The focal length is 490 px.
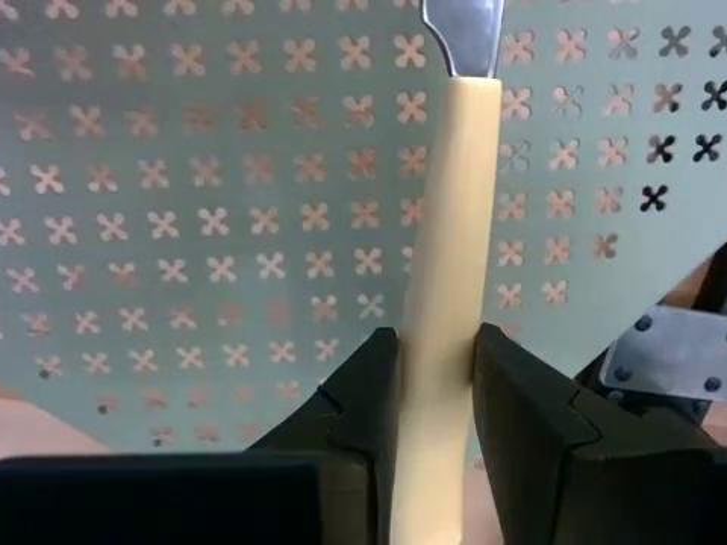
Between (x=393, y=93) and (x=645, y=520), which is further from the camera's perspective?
(x=393, y=93)

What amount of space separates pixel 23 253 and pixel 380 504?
98mm

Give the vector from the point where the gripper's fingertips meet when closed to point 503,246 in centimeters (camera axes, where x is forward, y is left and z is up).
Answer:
(0.6, -1.5, 2.4)

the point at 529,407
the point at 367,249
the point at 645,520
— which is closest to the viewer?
the point at 645,520

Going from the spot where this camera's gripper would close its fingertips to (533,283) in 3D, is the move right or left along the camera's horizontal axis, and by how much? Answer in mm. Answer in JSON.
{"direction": "right", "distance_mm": 23}

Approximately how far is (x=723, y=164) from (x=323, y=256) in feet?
0.312

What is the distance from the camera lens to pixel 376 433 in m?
0.065

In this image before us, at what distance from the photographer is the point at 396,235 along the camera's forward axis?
114 millimetres

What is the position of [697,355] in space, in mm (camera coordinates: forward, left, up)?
(253, -180, -45)

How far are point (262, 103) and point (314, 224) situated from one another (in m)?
0.028

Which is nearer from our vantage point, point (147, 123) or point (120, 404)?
point (147, 123)

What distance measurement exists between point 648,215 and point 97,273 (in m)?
0.129

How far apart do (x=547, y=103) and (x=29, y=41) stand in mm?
106

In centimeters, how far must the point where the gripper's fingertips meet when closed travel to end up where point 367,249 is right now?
3.0

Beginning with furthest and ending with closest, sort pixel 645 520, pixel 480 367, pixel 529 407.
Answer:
pixel 480 367
pixel 529 407
pixel 645 520

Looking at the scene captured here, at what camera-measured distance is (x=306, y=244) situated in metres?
0.115

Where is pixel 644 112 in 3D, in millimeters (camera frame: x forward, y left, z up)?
(104, -62, 35)

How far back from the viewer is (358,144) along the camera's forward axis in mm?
107

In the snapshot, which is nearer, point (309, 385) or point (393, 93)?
point (393, 93)

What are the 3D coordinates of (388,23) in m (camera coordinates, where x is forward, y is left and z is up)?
(0.097, -0.005, 0.050)

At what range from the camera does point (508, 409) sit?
78 millimetres

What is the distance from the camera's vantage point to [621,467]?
0.153ft

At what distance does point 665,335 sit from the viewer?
0.248 metres

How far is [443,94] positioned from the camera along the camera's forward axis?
10.2 centimetres

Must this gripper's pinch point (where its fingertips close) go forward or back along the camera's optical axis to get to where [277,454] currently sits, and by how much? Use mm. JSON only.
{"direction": "back", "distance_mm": 72}

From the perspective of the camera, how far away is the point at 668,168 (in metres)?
0.108

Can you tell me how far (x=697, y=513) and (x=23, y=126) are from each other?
12.9 cm
